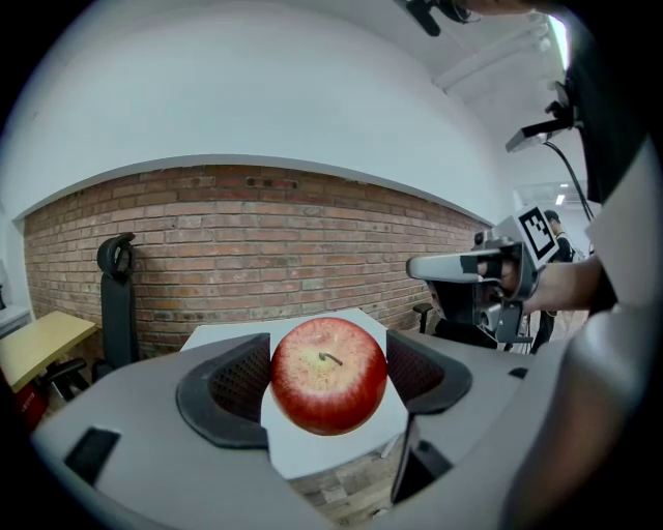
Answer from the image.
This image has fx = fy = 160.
Operator: What's the as-the-crow-flies distance from the spot at (x=225, y=183) to the apple at (x=328, y=374)?
Robot: 74.4 centimetres
Operator: What's the as-the-crow-flies distance from the spot at (x=199, y=318) to the spot at (x=248, y=190)?
Robot: 58.8 centimetres
Operator: What's the as-the-crow-flies distance from the spot at (x=236, y=172) to the spot at (x=338, y=159)?
Robot: 42.8 centimetres
Operator: What's the as-the-crow-flies distance from the spot at (x=387, y=272) to the spot at (x=418, y=240)?
Robot: 34.7 centimetres
Operator: Which is farther from the spot the photo was taken from, the apple at (x=328, y=374) or the spot at (x=387, y=272)?
Robot: the spot at (x=387, y=272)
Operator: Is it more than 100 centimetres from the camera to the spot at (x=338, y=159)? Return a boolean.
Robot: false
